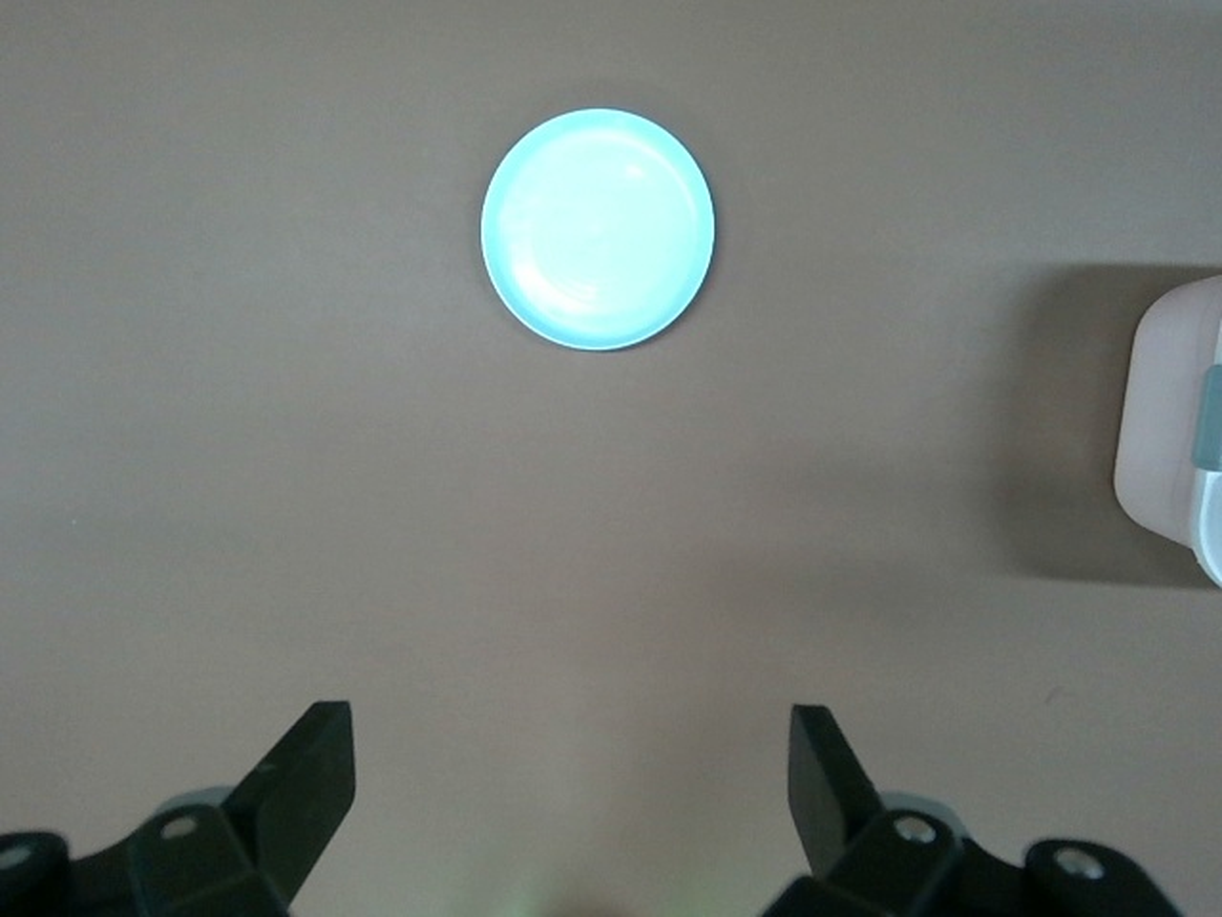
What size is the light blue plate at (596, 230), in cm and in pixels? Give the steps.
True span ≈ 18.4 cm
Opposite edges: (597, 109), (597, 348)
Span in the image = 348 - 109 = 239 px
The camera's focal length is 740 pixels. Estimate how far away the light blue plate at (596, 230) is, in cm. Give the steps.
Distance = focal length · true span / span in the image = 740 · 18.4 / 239 = 57.0 cm
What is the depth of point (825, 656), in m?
0.637
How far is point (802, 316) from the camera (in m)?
0.600
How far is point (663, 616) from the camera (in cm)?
64.2
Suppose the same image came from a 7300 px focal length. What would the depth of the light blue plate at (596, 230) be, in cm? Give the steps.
Distance = focal length · true span / span in the image = 7300 · 18.4 / 239 = 562.0 cm
